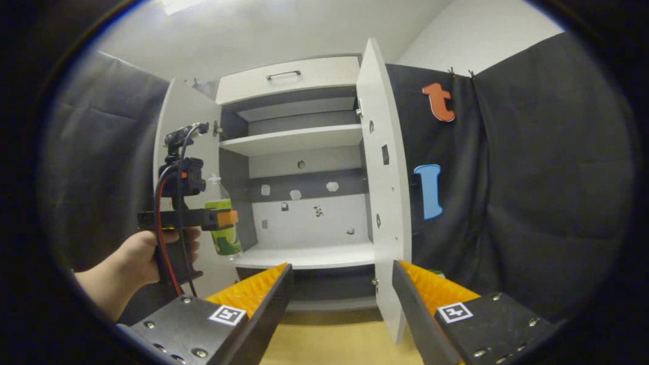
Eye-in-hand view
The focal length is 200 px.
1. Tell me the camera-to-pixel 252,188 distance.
0.861 m
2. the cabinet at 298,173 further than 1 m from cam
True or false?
False
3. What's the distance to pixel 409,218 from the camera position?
0.284 m
